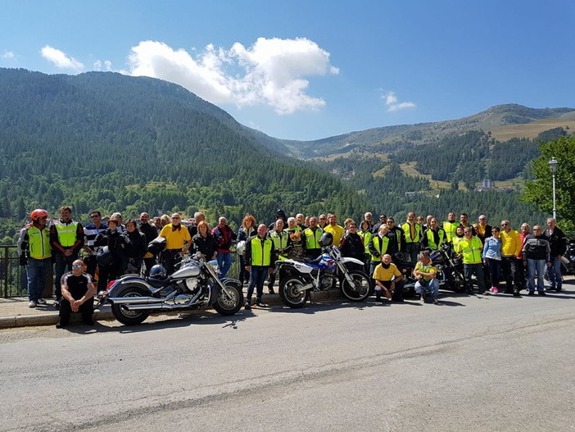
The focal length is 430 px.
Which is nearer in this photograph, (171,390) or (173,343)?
(171,390)

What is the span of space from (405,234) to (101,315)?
785 cm

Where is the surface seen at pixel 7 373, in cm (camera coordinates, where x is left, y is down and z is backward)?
(329, 185, -506)

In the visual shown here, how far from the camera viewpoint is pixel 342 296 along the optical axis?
34.3ft

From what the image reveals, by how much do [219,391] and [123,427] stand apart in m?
1.05

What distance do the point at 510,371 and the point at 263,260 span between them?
5286mm

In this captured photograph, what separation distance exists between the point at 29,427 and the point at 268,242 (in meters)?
6.08

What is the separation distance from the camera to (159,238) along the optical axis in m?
9.09

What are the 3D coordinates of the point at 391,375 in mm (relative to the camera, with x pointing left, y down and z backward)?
(-1197, 1831, -4934)

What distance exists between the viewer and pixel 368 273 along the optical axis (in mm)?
11867

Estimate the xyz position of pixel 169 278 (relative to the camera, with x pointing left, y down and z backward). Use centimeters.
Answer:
(221, 116, -805)

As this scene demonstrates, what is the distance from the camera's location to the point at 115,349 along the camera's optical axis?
604 centimetres

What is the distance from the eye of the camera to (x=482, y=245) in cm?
1198

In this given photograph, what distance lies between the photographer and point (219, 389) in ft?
14.8

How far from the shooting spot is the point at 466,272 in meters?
11.1

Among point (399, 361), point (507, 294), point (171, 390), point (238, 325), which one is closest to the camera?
point (171, 390)

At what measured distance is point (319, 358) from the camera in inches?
219

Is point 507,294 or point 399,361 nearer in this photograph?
point 399,361

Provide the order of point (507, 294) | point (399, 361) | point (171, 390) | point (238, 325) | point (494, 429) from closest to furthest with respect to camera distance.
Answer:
point (494, 429)
point (171, 390)
point (399, 361)
point (238, 325)
point (507, 294)

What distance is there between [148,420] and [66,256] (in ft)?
18.7

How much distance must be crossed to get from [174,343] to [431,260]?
708cm

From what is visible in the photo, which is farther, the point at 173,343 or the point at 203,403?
the point at 173,343

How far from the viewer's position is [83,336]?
6.79m
